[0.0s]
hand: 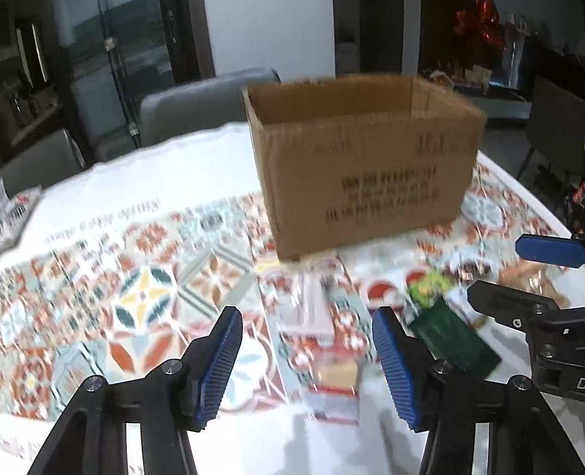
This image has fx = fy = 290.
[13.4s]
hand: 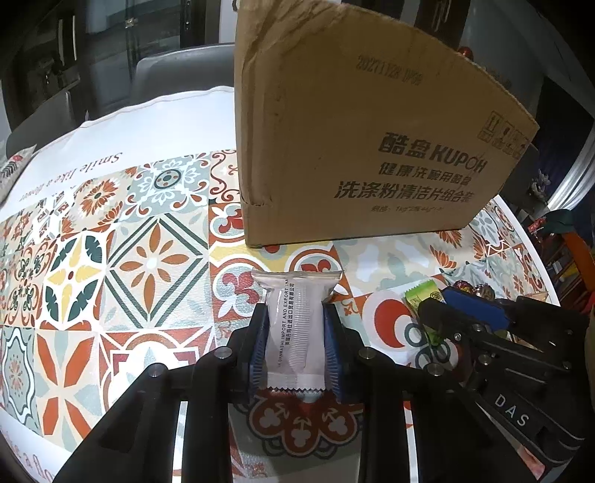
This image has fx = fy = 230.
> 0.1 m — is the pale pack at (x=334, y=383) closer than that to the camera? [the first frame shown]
no
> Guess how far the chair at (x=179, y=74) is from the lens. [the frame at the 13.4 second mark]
Roughly 0.352 m from the viewpoint.
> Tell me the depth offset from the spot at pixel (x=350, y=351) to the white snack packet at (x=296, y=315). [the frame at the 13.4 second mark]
About 0.027 m further away.
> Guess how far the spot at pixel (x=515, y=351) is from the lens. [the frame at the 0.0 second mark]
Somewhere near 0.192 m.
